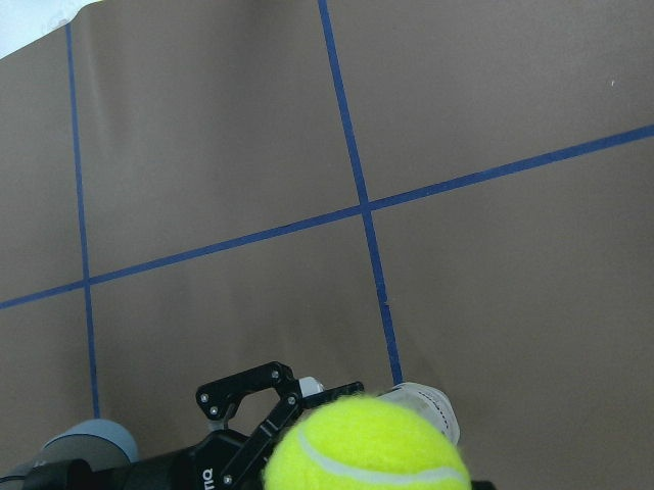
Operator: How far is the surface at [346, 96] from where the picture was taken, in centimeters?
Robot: 52.5 centimeters
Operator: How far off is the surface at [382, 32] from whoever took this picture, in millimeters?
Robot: 516 millimeters
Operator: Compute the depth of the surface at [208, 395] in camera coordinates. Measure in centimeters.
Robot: 31.7 centimeters
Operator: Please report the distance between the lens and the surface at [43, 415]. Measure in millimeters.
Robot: 643 millimeters
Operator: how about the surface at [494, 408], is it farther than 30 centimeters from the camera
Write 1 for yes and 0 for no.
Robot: 1
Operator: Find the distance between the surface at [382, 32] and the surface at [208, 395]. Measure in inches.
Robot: 16.3 inches
